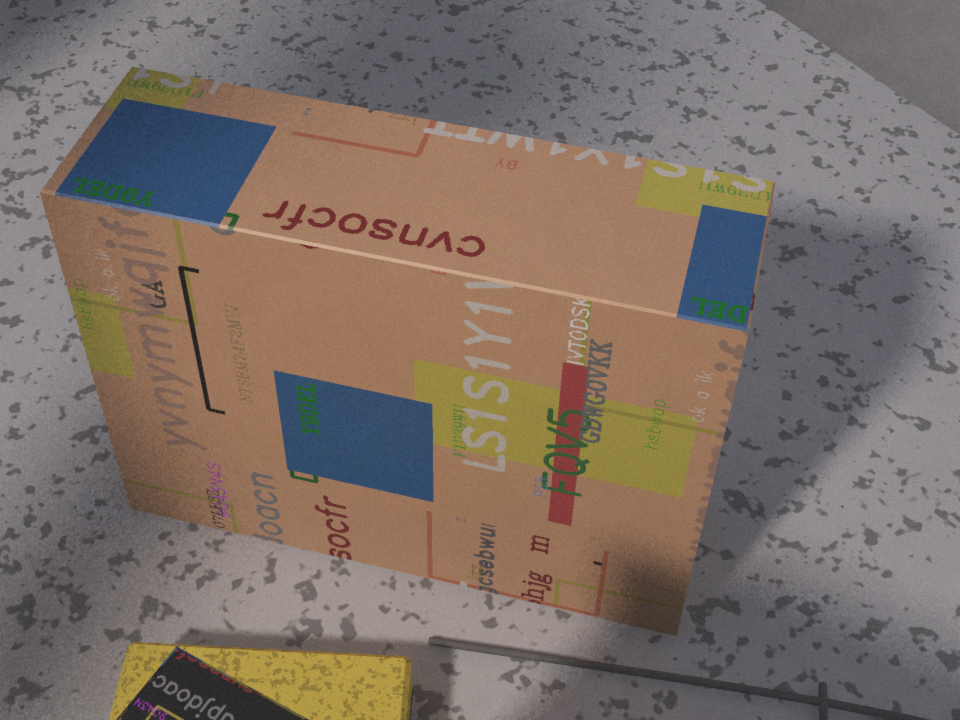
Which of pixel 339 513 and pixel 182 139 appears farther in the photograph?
pixel 339 513

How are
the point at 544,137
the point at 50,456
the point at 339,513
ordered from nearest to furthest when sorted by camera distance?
the point at 339,513 → the point at 50,456 → the point at 544,137

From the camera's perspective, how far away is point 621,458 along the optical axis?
17.40 inches

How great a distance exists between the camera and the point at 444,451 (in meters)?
0.463

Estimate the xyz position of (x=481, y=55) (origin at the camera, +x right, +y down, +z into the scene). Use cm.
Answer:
(0.1, -16.8, 75.3)

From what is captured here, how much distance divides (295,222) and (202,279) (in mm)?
40

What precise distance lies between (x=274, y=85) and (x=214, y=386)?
0.305 m

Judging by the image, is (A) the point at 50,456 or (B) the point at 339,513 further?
(A) the point at 50,456

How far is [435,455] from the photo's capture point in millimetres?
466

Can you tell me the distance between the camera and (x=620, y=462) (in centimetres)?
44.4

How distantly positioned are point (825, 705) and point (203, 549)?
0.786ft

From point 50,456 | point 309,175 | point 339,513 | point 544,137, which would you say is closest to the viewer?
point 309,175

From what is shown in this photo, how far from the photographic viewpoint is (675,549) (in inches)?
18.50

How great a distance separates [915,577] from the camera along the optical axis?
0.529 metres

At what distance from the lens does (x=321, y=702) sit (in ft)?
1.514

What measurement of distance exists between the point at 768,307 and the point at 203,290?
0.291m

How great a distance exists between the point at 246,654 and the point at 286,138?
0.581 feet

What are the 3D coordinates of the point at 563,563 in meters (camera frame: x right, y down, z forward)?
(0.030, 0.073, 0.493)

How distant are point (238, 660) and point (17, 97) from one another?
38.2 cm

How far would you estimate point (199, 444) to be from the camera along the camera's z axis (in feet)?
1.634

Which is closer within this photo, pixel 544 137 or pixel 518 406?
pixel 518 406

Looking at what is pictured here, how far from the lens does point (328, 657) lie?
473 mm

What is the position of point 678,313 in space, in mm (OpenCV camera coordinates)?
(57, -13, 390)
